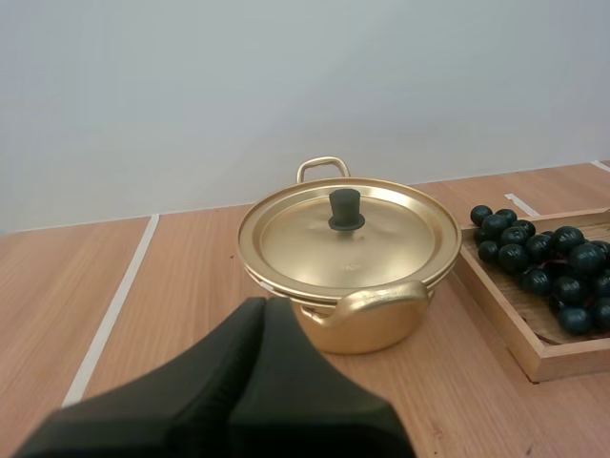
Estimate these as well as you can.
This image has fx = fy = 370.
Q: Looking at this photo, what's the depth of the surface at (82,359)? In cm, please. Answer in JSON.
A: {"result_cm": 29.0}
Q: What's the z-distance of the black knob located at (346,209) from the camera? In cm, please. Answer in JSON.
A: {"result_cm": 27.3}
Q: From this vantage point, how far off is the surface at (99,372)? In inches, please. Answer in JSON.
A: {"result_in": 11.0}
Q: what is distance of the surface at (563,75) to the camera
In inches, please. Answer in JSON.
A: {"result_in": 17.9}
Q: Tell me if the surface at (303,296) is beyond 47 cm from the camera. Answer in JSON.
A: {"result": false}
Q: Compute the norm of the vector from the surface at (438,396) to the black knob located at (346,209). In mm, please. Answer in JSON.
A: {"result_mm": 140}
